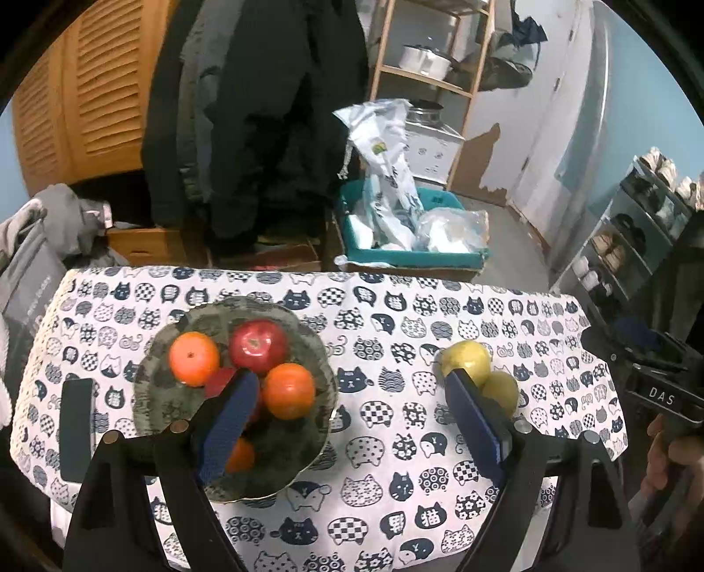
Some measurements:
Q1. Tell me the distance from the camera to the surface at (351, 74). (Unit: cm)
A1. 46.0 cm.

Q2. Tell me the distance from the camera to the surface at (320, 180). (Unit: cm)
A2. 56.2 cm.

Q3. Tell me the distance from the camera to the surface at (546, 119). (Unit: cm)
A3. 114.4 cm.

